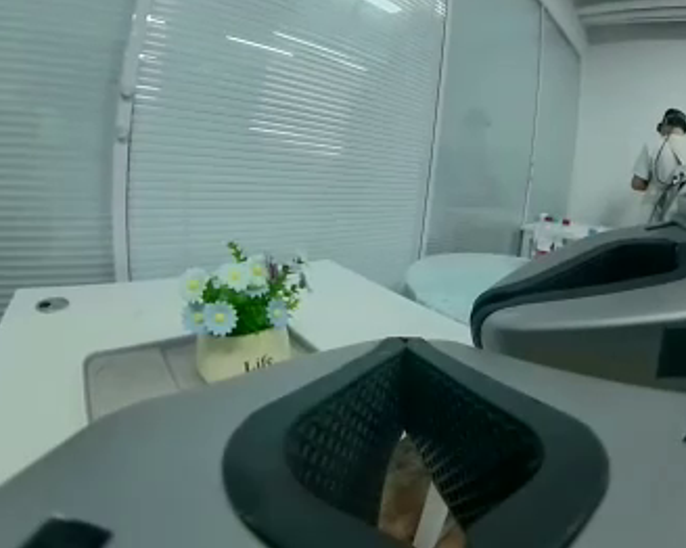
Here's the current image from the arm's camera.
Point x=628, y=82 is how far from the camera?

Maybe 1.793 m.

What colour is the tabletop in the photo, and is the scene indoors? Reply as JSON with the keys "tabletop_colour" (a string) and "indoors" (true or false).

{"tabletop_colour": "white", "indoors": true}

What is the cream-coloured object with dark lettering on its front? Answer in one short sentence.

It is a pot holding a bunch of flowers with green leaves.

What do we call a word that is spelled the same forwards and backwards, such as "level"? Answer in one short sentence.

A word like that is called a palindrome.

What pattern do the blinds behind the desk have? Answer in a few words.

Thin horizontal slats

